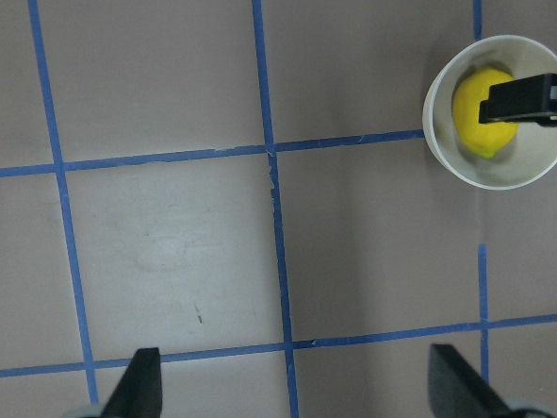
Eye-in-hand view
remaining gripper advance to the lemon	312 mm
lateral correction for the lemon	Right
